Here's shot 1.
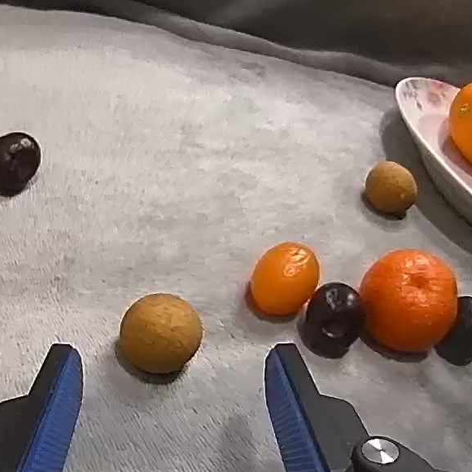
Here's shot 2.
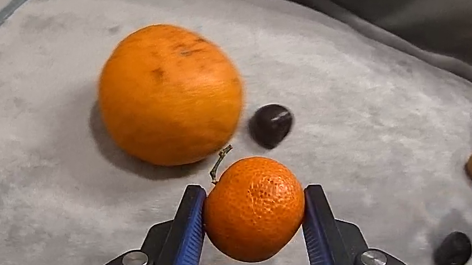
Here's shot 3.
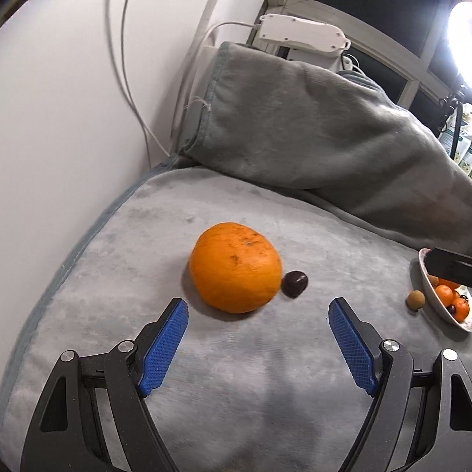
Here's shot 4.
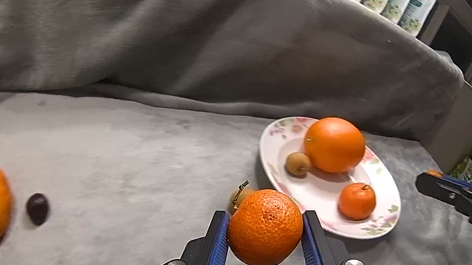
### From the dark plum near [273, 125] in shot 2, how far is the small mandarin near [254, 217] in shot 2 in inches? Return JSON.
{"answer_in": 3.7}

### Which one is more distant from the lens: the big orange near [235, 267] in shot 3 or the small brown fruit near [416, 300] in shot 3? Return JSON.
{"answer": "small brown fruit"}

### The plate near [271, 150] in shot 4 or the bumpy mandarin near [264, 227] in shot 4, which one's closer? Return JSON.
{"answer": "bumpy mandarin"}

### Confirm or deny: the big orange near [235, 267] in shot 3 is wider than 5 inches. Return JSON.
{"answer": false}

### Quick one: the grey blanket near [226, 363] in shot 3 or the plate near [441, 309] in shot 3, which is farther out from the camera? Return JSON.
{"answer": "plate"}

